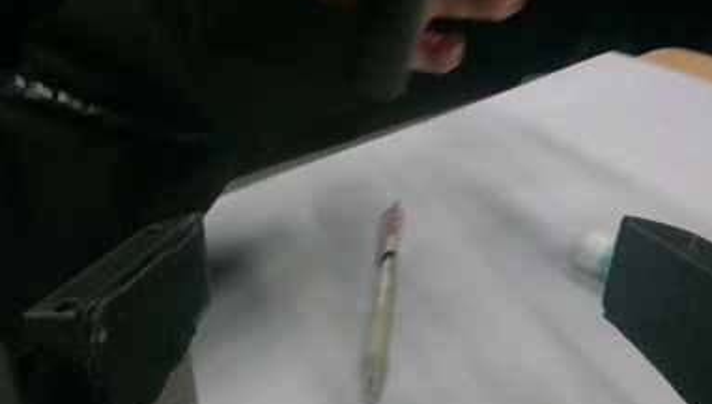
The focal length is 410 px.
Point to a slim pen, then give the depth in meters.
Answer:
[384, 296], 0.245 meters

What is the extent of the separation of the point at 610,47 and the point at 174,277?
5.156 ft

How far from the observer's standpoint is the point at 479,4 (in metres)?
0.177

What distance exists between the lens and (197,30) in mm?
154

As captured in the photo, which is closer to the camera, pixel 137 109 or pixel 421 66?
pixel 137 109

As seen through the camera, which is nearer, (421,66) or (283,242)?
(421,66)

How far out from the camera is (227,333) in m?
0.248

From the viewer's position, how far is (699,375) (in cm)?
6.6

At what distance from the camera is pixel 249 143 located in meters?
0.183

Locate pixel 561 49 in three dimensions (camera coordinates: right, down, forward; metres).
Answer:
(0.672, -0.497, 1.312)

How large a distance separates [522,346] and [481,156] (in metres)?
0.178

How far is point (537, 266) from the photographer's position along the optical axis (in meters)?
0.250

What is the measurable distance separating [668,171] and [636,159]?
0.023 metres

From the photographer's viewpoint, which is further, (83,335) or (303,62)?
(303,62)

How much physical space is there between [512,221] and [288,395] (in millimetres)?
184

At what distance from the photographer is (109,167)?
177 mm

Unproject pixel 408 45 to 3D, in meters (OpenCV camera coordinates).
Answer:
(0.021, -0.063, 0.164)

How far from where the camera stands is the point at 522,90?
1.379 ft
